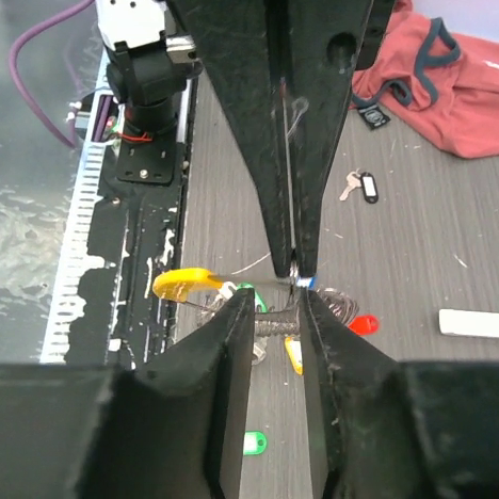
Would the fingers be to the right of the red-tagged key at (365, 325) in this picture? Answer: No.
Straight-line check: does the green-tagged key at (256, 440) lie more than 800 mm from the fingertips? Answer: No.
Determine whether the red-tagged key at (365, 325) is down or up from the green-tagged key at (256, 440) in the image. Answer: Up.
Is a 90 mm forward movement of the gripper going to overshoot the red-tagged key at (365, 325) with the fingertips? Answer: No.
